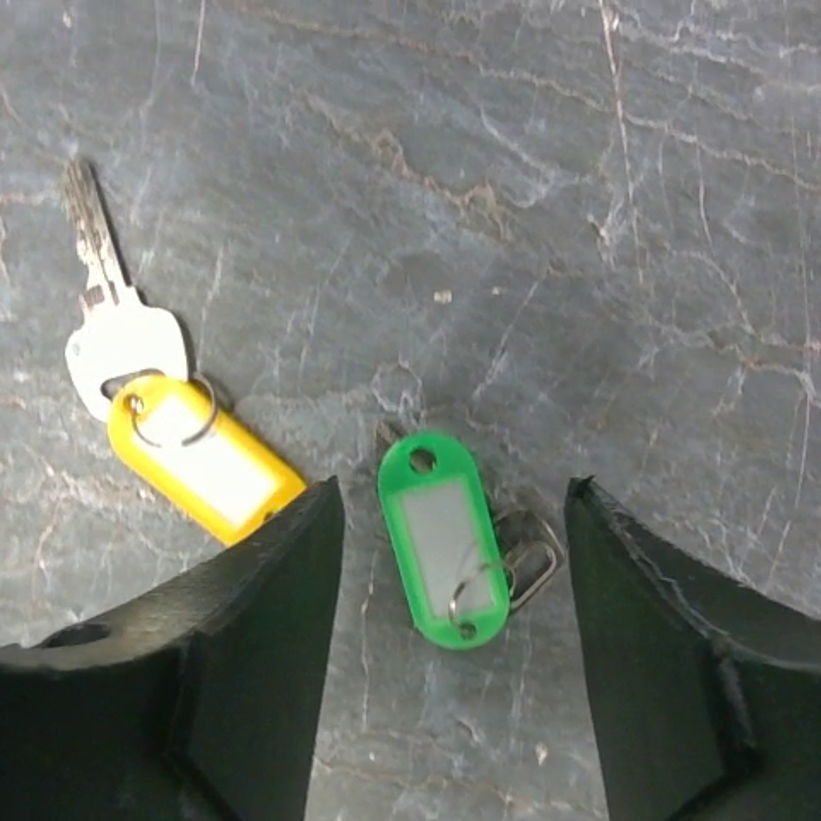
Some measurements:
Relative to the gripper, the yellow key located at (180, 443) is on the left.
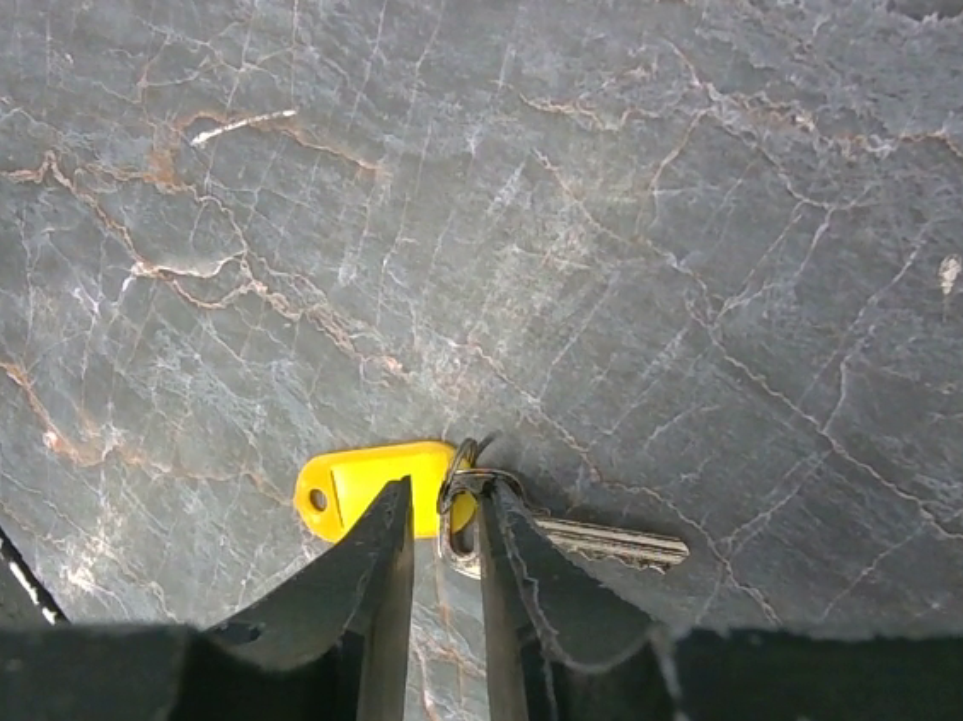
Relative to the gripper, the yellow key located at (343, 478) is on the left.
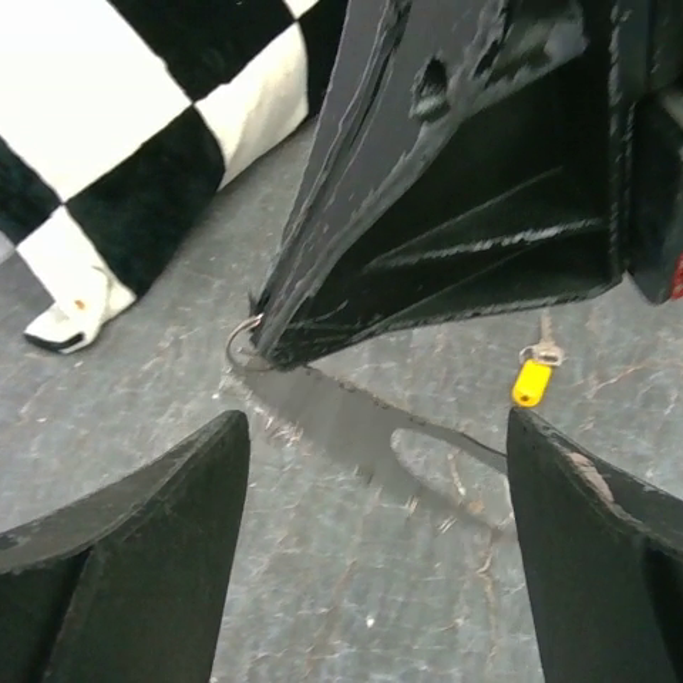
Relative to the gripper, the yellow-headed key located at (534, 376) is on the right.
